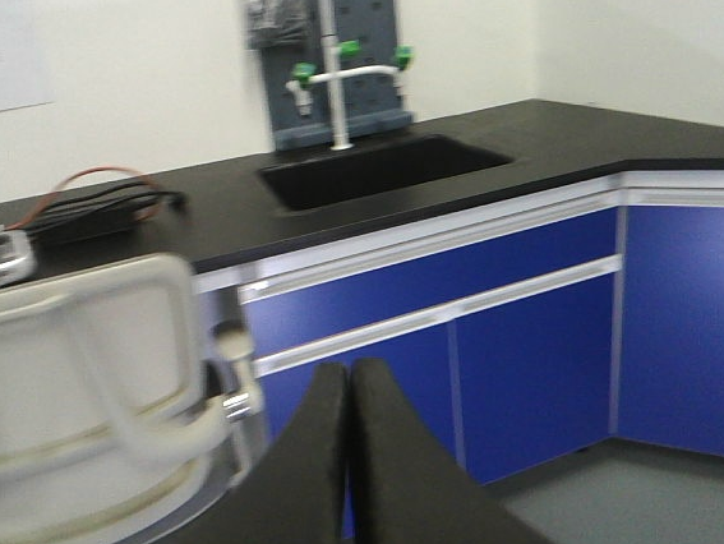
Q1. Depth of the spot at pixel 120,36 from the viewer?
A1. 1.49 m

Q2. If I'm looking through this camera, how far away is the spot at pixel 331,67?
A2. 1.57 m

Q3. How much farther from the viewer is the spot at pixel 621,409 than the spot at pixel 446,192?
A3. 0.31 m

